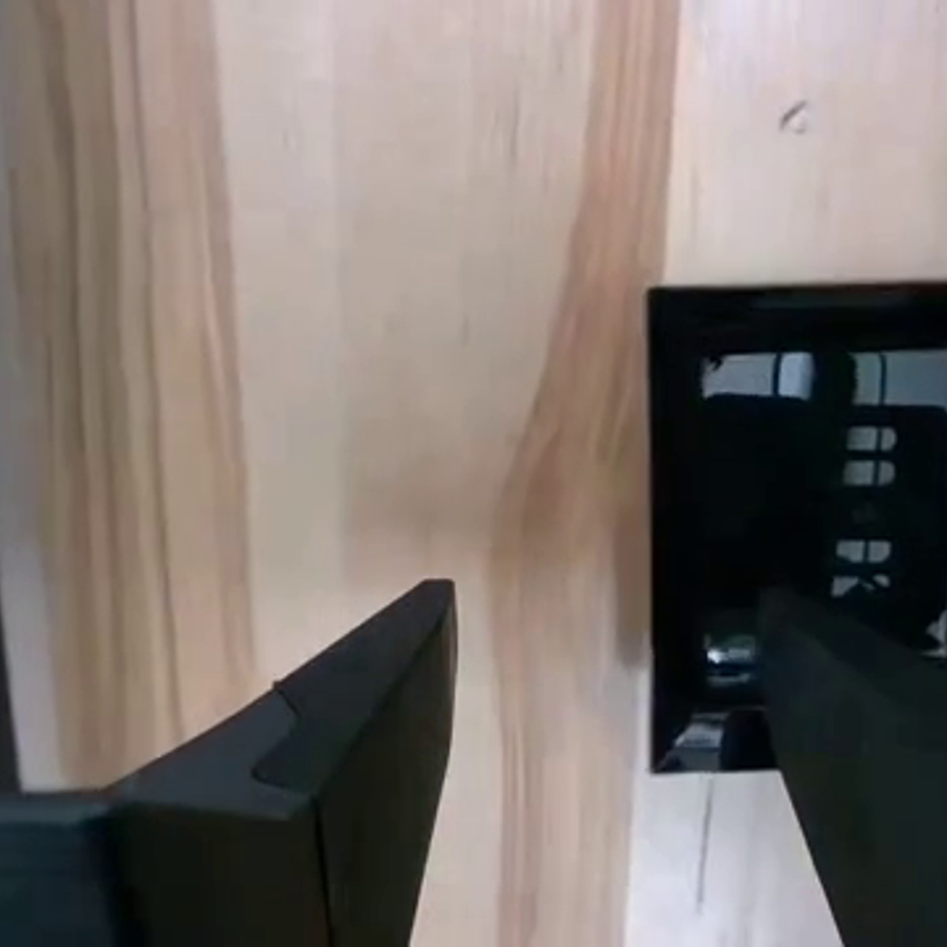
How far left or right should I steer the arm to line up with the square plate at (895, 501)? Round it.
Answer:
right 4 cm
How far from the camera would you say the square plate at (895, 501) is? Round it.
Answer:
roughly 12 cm
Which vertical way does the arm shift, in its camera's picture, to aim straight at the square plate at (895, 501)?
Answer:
up
